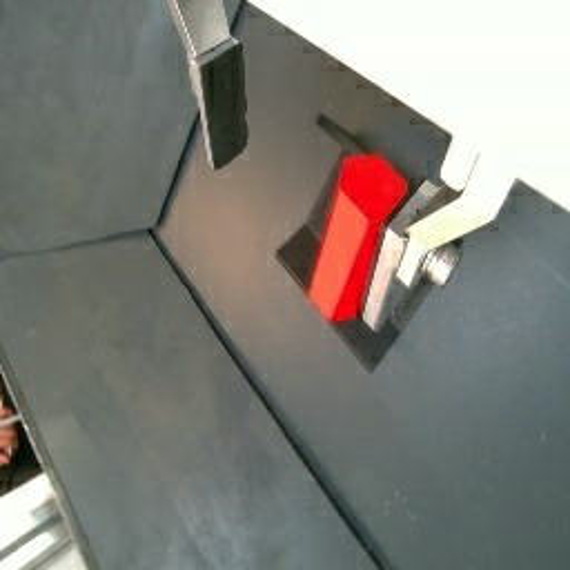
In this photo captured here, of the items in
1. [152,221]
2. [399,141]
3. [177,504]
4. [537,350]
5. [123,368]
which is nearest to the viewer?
[537,350]

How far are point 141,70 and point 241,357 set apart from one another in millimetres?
266

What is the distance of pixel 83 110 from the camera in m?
0.391

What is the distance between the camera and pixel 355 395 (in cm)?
34.0

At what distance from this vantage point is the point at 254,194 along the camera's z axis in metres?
0.380

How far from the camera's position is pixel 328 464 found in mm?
362

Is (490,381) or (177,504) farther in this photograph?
(177,504)

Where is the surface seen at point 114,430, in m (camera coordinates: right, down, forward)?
(-0.178, 0.119, 0.376)

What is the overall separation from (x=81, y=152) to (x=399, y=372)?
0.400m

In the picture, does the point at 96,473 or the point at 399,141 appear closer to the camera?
the point at 399,141

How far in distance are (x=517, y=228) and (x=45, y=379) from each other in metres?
0.484

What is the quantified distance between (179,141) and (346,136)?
231 mm

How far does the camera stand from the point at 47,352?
0.408 m

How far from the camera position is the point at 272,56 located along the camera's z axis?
35.5 cm

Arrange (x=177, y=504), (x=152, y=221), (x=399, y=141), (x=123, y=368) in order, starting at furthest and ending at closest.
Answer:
(x=152, y=221) → (x=123, y=368) → (x=177, y=504) → (x=399, y=141)

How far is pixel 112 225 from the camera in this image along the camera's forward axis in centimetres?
45.1

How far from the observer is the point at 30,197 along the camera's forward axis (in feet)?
1.400

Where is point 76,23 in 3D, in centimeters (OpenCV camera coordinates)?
(-20.9, -20.4, 35.7)

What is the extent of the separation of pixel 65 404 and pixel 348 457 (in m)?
0.313

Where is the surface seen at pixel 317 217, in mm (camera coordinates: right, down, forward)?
(38, -49, 338)

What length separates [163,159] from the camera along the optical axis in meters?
0.420

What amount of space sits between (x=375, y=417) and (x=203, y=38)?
0.286m

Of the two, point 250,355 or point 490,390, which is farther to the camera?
point 250,355
